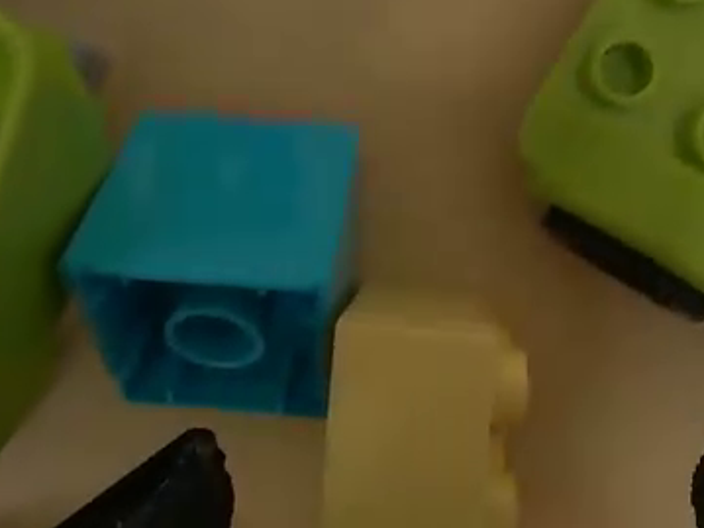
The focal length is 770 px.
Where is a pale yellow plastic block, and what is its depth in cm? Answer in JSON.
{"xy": [430, 383], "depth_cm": 9.2}
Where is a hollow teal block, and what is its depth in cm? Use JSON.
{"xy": [208, 262], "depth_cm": 9.4}
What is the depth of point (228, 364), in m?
0.103
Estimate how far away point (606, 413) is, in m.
0.125
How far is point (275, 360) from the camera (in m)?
0.108
